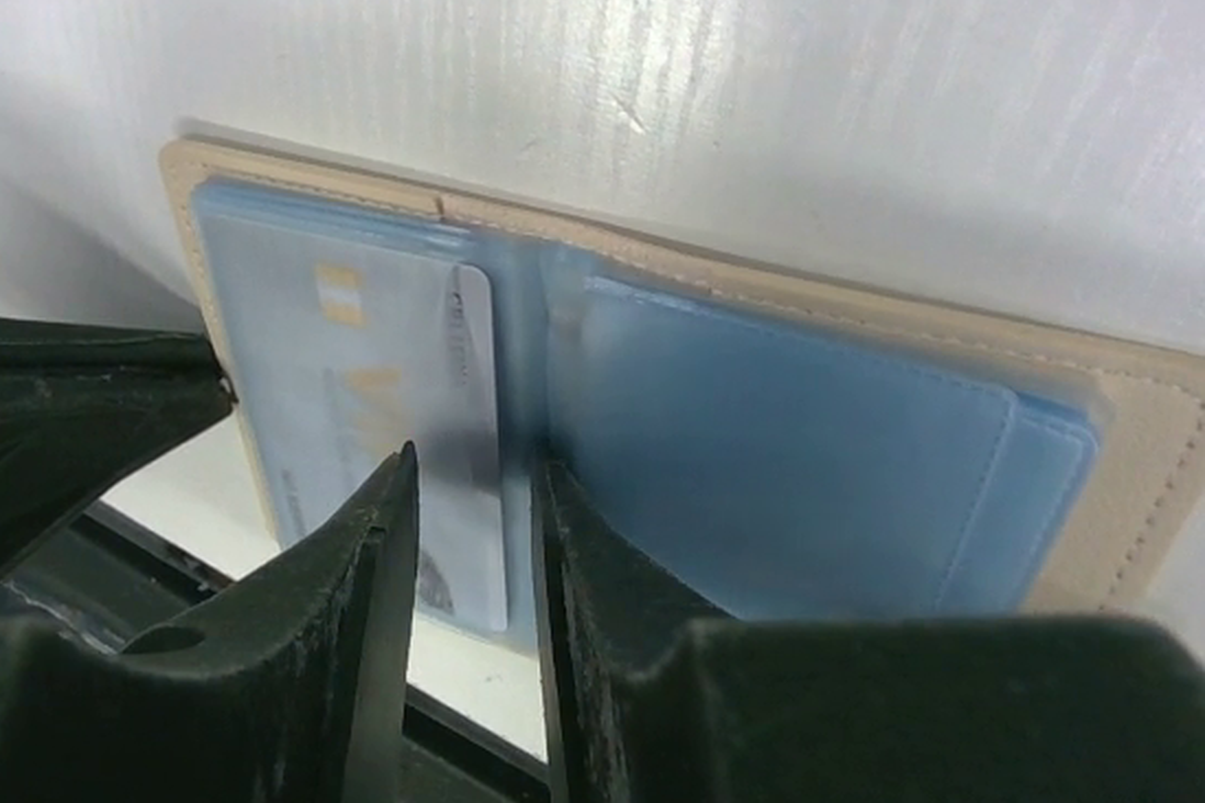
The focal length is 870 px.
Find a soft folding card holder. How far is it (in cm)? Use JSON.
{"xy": [821, 448], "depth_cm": 11.5}
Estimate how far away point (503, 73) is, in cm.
11.4
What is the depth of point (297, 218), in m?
0.138
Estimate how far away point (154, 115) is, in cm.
15.4
